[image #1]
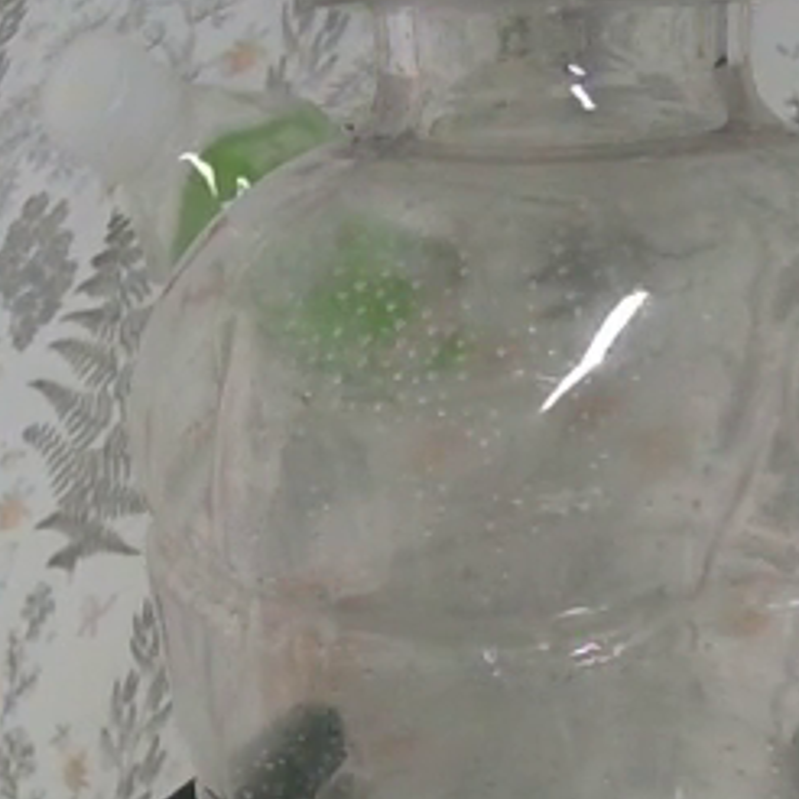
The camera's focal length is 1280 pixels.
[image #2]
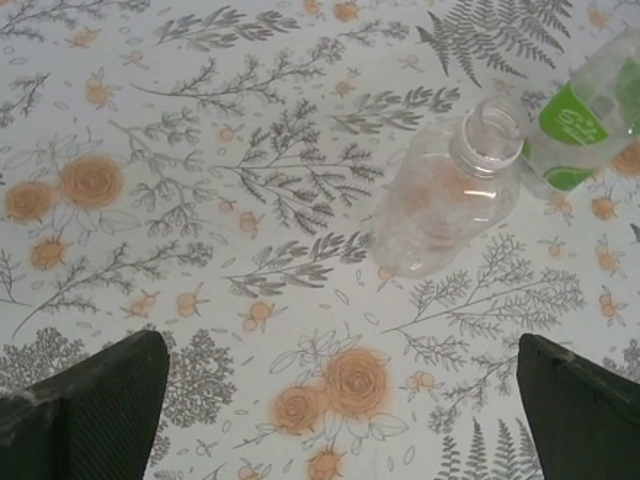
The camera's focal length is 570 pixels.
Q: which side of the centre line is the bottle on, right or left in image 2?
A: right
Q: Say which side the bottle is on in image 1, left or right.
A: right
